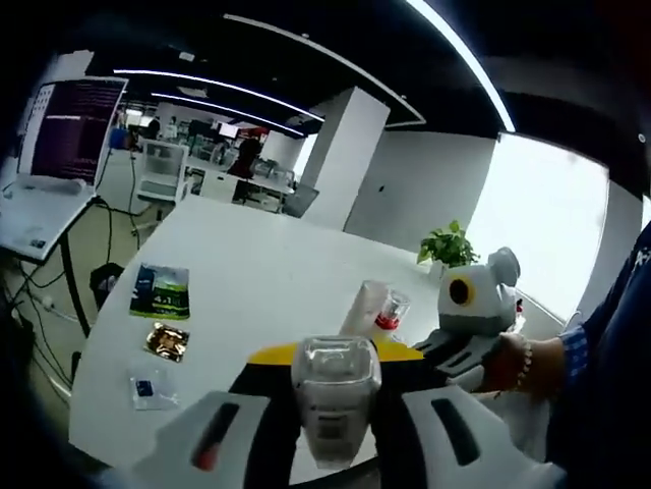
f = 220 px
<question>Estimate depth: the spot at pixel [442, 291].</question>
<answer>Approx. 18.8 cm.</answer>
<question>Where in the image do you see a potted plant, and how far from the camera (in cm)? Answer 'N/A' if you can't see it.</question>
<answer>[446, 248], 107.6 cm</answer>
<question>is there a gold sachet here</question>
<answer>Yes.</answer>
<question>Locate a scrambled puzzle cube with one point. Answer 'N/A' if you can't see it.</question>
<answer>N/A</answer>
